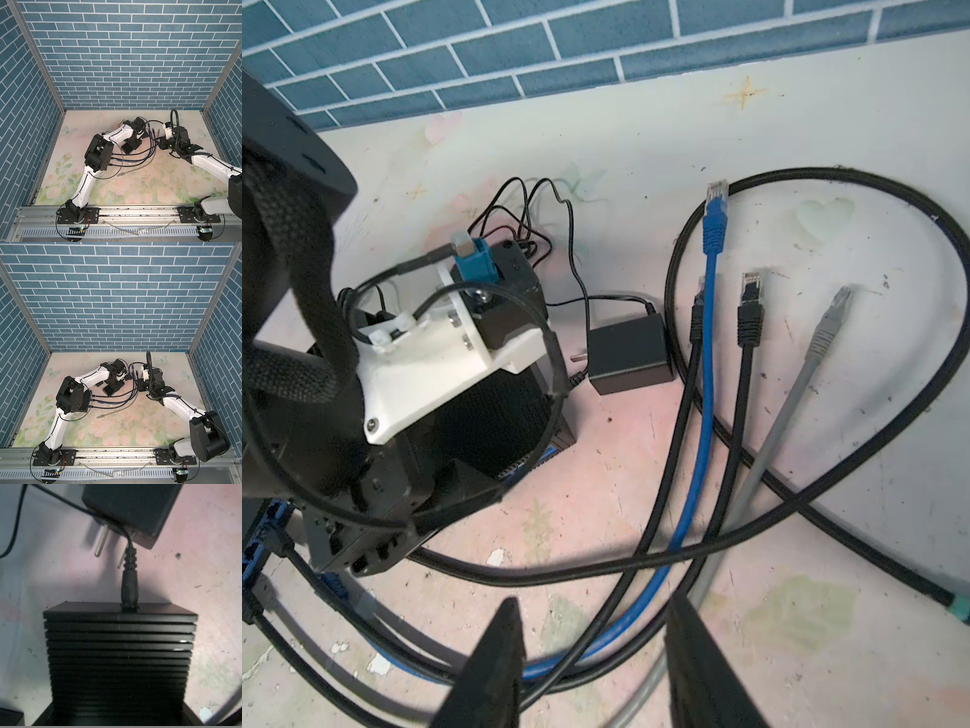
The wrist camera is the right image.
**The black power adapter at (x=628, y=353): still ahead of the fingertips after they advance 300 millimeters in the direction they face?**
no

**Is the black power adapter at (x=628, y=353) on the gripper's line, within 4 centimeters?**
yes

